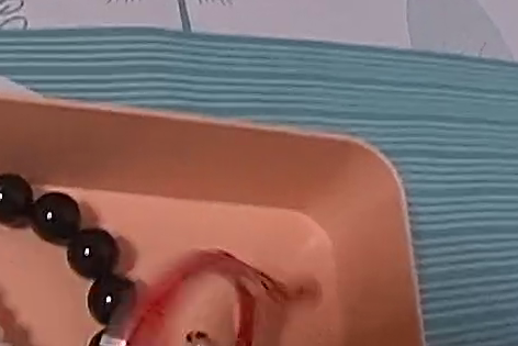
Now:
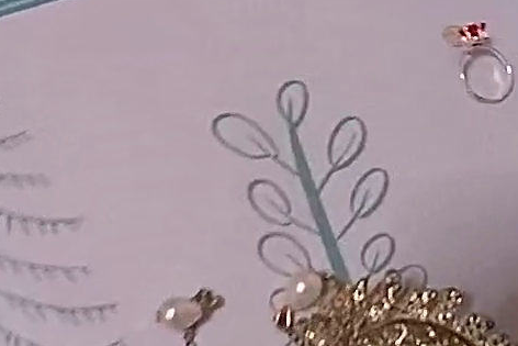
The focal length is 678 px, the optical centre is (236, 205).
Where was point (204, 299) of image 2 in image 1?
out of view
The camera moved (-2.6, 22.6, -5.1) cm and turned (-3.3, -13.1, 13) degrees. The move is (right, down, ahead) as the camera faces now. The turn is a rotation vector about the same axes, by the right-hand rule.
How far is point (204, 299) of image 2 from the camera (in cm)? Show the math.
Same point in image 1: out of view, so can't triangulate
Depth by eye ≈ 15.2 cm
